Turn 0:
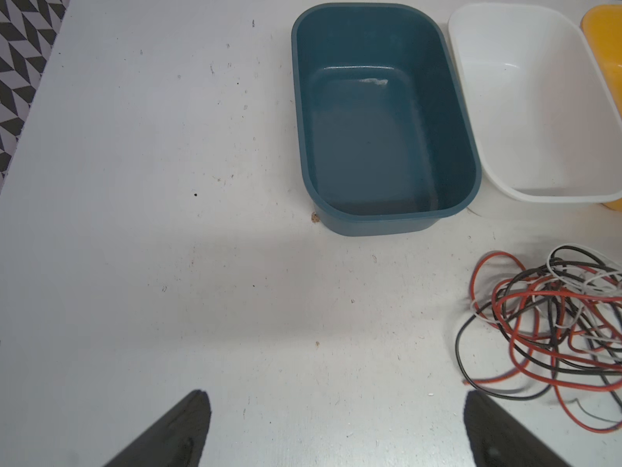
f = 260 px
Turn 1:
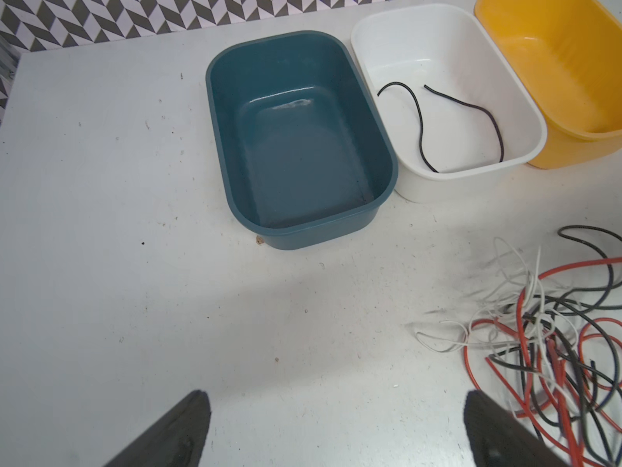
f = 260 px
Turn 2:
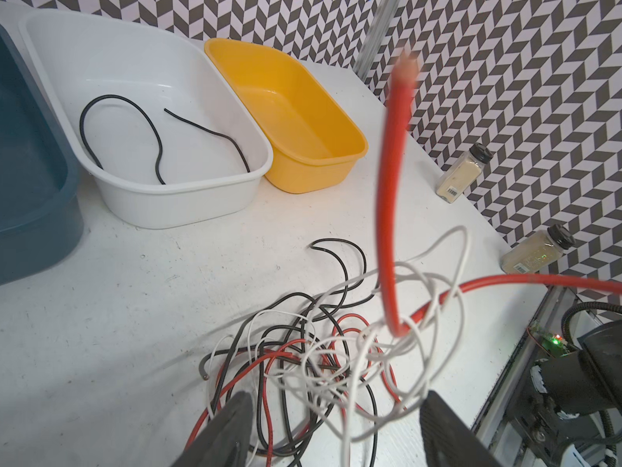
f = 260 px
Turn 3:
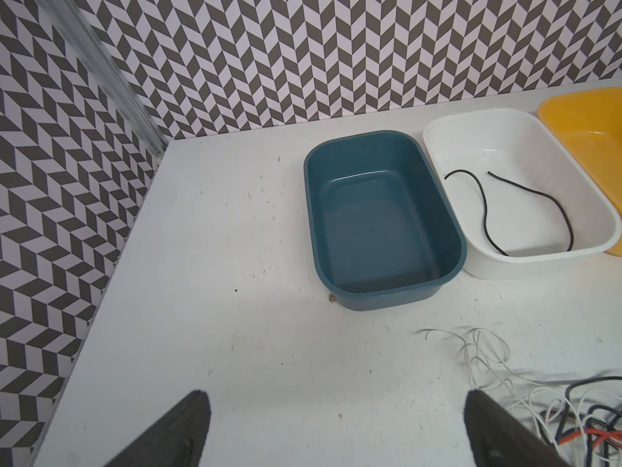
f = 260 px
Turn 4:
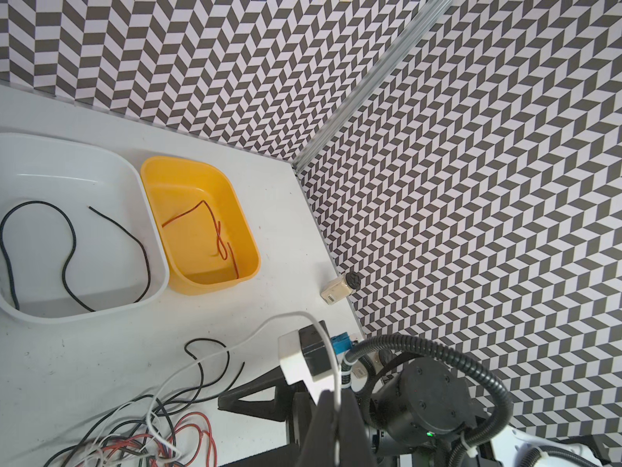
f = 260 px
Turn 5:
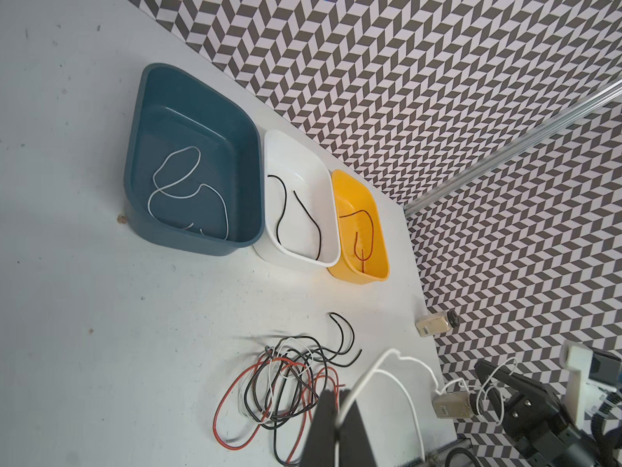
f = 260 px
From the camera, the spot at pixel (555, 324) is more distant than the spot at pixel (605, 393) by 32.9 centimetres.
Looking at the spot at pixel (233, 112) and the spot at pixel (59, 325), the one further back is the spot at pixel (233, 112).
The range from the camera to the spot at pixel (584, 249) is 58.5 centimetres.
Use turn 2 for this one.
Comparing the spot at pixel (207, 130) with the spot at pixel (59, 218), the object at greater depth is the spot at pixel (207, 130).
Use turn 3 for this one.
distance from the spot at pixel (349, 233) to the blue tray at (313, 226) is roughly 8.5 centimetres
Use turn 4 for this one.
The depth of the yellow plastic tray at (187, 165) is 55.3 centimetres.
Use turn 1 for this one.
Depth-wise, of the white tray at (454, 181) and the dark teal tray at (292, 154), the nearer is the white tray.
